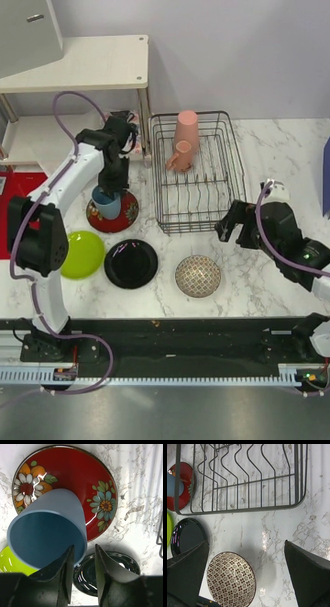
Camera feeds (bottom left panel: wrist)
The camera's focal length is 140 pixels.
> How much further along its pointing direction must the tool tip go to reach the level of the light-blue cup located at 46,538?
roughly 0.032 m
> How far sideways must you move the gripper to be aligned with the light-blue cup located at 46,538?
left 0.052 m
